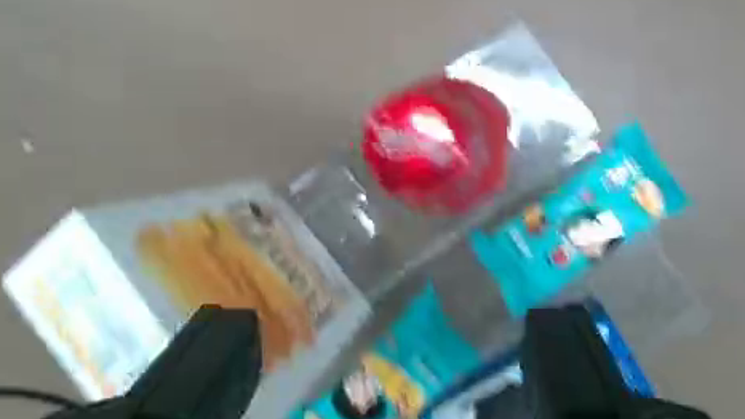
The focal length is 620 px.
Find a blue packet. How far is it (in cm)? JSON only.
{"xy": [624, 189], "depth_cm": 35.3}
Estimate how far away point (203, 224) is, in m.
0.258
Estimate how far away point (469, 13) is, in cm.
49.0
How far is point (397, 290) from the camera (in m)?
0.445
